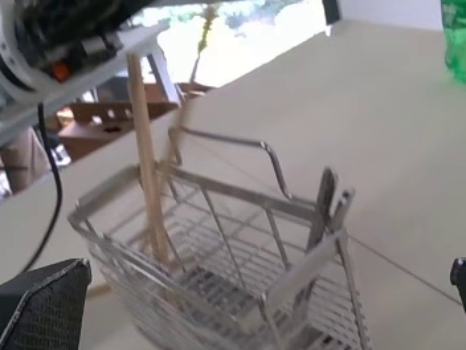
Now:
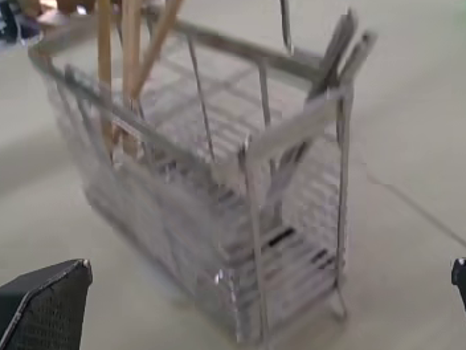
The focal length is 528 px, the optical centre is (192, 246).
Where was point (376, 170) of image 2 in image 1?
[390, 255]
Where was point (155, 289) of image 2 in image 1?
out of view
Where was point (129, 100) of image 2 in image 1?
[158, 240]
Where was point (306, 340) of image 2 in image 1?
out of view
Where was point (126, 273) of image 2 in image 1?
out of view
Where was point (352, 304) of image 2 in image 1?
out of view
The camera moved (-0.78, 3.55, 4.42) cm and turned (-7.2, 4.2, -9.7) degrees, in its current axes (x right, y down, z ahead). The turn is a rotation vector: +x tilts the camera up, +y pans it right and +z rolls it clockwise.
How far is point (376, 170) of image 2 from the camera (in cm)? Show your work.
In image 1: (390, 255)
Lens distortion: small
Without the rotation = (390, 255) rotated by (7.2, -4.2, 9.7) degrees = (349, 219)
Shift in y = 219 − 170 = 49 px
Pixels from centre = 219 − 246 = -27 px
Depth = (focal length × move down − pixels from centre × move ahead) / shift = (528 × 3.55 − (-27) × 4.42) / 49 = (1874.4 − (-119.34)) / 49 = 1993.74 / 49 = 40.7 cm
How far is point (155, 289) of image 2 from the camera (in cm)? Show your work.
In image 1: out of view, so can't triangulate
Depth ≈ 34.3 cm
